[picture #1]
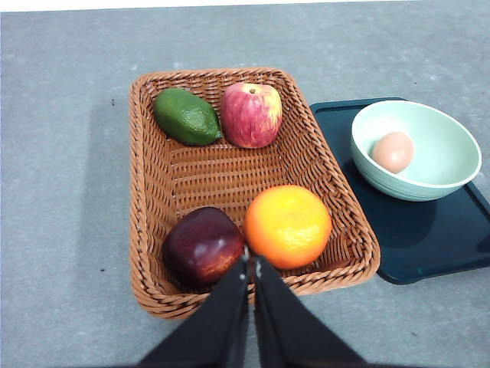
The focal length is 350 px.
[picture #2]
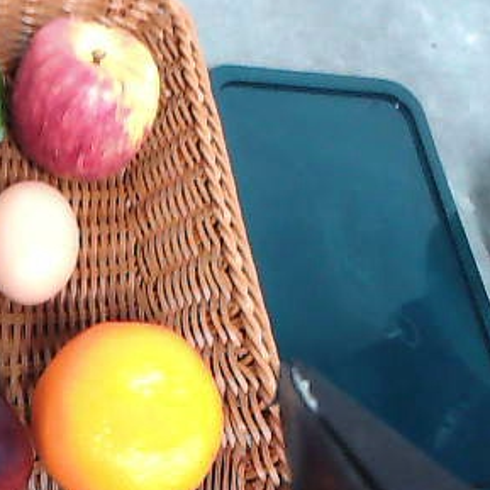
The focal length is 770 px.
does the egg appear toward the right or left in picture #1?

right

